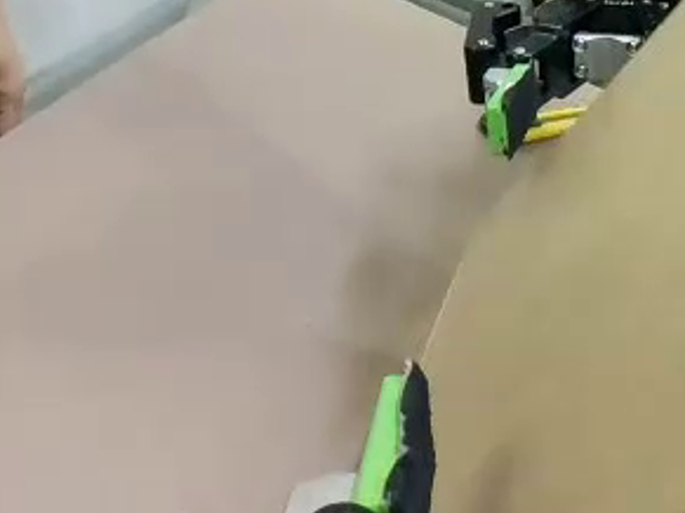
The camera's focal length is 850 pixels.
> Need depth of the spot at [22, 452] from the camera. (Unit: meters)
0.316 m
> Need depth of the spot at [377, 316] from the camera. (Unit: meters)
0.439 m
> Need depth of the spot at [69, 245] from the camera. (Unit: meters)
0.410 m
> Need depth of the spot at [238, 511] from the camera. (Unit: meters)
0.327 m
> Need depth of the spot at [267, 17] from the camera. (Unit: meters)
0.663 m
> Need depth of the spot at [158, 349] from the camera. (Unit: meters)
0.379 m
